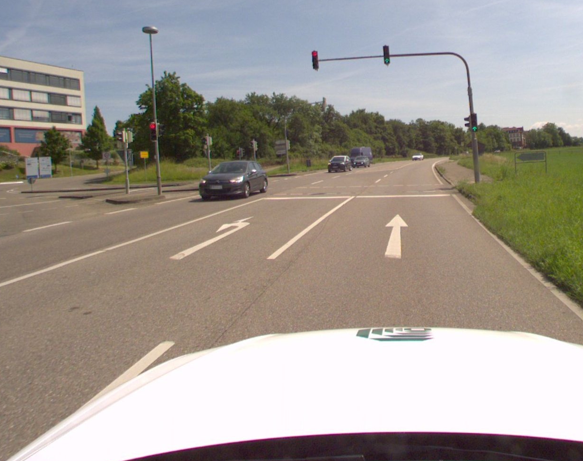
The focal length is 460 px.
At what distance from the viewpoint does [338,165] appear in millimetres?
43396

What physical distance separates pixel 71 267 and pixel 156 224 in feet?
14.5

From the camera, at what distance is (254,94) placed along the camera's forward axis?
7779 centimetres

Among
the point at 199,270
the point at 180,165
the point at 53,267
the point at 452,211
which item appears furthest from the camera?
the point at 180,165

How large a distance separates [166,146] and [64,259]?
5767cm

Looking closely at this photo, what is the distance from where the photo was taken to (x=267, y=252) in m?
7.78

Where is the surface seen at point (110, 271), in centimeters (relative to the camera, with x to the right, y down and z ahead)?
(-236, 49, 710)

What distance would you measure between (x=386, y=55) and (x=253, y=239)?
14004 millimetres

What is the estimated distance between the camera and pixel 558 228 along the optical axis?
6773 millimetres

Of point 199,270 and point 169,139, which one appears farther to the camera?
point 169,139

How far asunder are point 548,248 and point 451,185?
15609 mm

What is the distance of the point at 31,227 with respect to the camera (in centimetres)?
1368

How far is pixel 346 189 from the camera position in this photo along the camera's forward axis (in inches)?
816

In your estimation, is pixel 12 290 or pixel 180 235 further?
pixel 180 235

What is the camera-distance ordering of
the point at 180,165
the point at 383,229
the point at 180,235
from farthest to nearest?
the point at 180,165 → the point at 180,235 → the point at 383,229

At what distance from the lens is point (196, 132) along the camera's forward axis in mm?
71229

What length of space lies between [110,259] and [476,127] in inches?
632

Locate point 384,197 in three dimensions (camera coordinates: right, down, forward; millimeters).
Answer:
(3318, -1101, 15868)

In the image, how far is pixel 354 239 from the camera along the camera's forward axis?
335 inches

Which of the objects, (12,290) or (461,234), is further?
(461,234)

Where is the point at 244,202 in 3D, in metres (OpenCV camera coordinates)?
(-1.49, -0.99, 16.52)

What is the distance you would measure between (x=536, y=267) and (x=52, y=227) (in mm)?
11582

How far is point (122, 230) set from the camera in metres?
11.4
